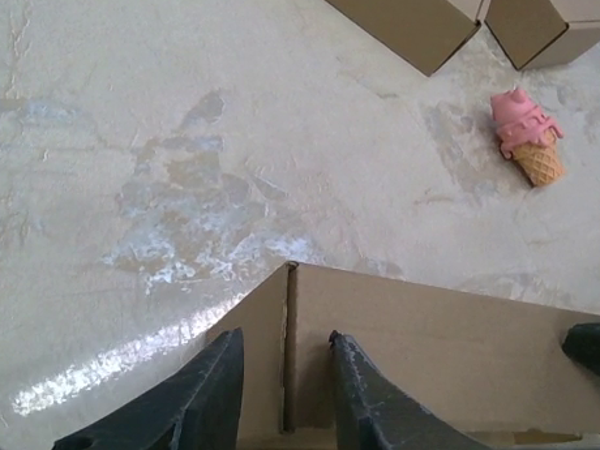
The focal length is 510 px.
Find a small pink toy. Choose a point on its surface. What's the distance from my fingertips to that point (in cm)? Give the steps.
Where the fingertips would meet: pixel (286, 345), depth ~ 14.8 cm
Small pink toy: pixel (528, 132), depth ~ 35.2 cm
Ahead = object depth - fingertip depth = 35.2 - 14.8 = 20.4 cm
Right of the fingertips ~ 15.7 cm
Down from the fingertips ~ -11.4 cm
Distance = sqrt(ahead**2 + right**2 + down**2) = sqrt(20.4**2 + 15.7**2 + (-11.4)**2) = 28.2 cm
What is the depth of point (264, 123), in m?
0.286
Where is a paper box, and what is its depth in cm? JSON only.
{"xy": [481, 360], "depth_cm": 17.4}
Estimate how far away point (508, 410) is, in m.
0.172
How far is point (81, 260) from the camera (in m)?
0.214
